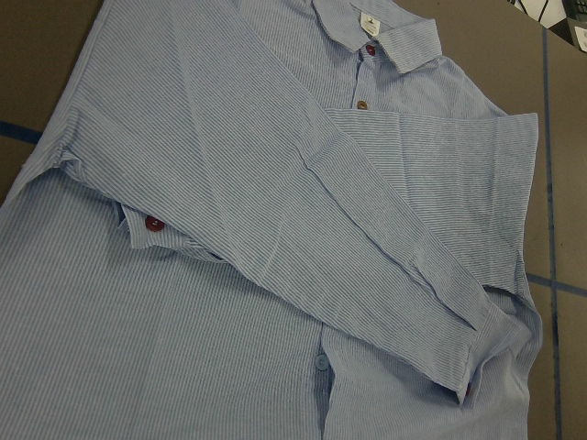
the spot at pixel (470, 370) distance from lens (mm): 408
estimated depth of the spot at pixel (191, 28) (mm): 366
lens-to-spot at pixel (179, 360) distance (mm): 310
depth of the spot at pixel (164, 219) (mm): 311
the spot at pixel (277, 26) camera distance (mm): 413
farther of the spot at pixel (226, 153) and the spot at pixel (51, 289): spot at pixel (226, 153)
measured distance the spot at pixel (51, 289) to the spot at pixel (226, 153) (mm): 164
